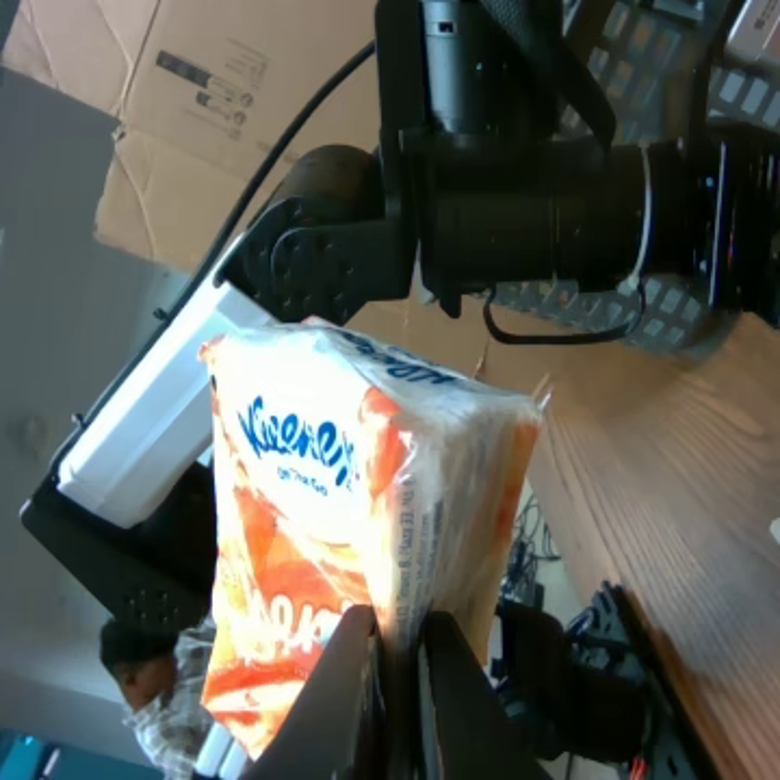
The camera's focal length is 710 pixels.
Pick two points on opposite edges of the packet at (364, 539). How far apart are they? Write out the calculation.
Real size: about 4.7 cm
Endpoints: (219, 539), (512, 539)
Size in pixels = 512 - 219 = 293 px
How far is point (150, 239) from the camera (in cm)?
98.0
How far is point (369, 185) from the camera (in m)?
0.30
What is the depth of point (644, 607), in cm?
62.8
